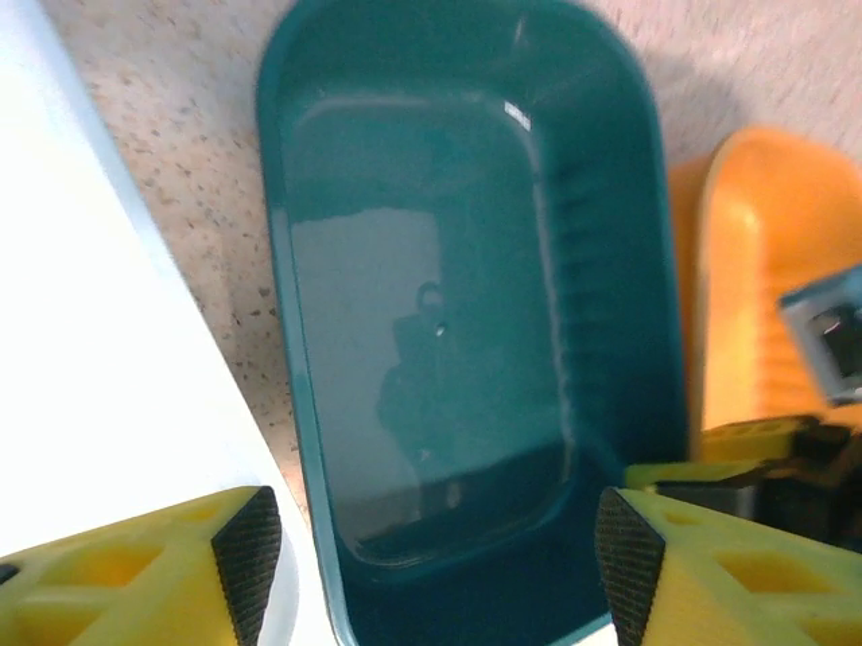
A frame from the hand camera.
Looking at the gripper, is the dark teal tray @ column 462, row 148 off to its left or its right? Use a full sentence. In the photo, the dark teal tray @ column 462, row 148 is found to the right of the gripper.
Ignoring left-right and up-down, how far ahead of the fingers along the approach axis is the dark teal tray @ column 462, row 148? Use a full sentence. The gripper's remaining advance to be level with the dark teal tray @ column 462, row 148 is 19.2 centimeters.
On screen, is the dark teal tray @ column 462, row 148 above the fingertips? Yes.
